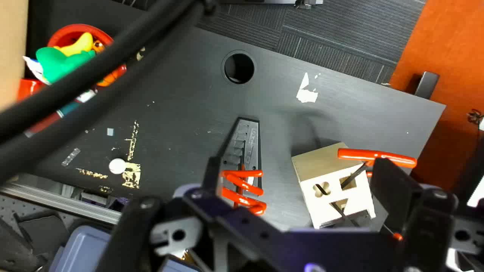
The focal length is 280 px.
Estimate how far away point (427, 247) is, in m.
0.078
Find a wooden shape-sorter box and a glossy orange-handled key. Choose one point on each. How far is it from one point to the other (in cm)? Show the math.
Wooden shape-sorter box: at (321, 169), depth ~ 62.5 cm
Glossy orange-handled key: at (346, 153), depth ~ 48.9 cm
Offset in the image plane ~ 4.5 cm
Depth offset = 62.5 - 48.9 = 13.6 cm
Straight-line distance = sqrt(offset in the image plane**2 + depth offset**2) = sqrt(4.5**2 + 13.6**2) = 14.3 cm
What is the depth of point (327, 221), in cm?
65.5
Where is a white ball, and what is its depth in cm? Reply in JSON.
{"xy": [118, 163], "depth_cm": 74.2}
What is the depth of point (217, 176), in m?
0.134
